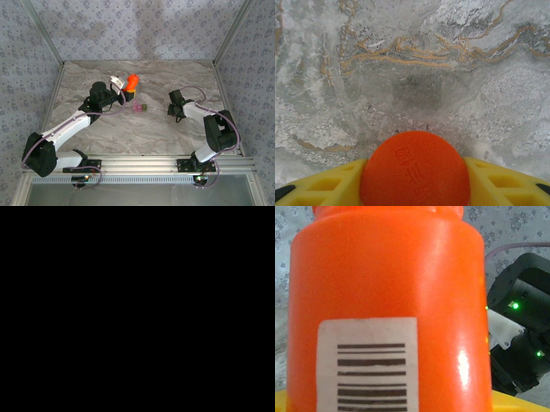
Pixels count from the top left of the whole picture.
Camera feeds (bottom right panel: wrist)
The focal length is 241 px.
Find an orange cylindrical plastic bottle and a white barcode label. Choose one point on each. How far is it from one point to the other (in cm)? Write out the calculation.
Orange cylindrical plastic bottle: at (387, 280), depth: about 5.2 cm
White barcode label: at (368, 384), depth: about 5.0 cm
Difference across the image: about 2.2 cm
Depth difference = 5.2 - 5.0 = 0.2 cm
Total distance = sqrt(difference across the image^2 + depth difference^2) = sqrt(2.2^2 + 0.2^2) = 2.2 cm
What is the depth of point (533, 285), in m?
0.238
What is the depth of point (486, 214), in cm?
64.6
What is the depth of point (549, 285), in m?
0.233
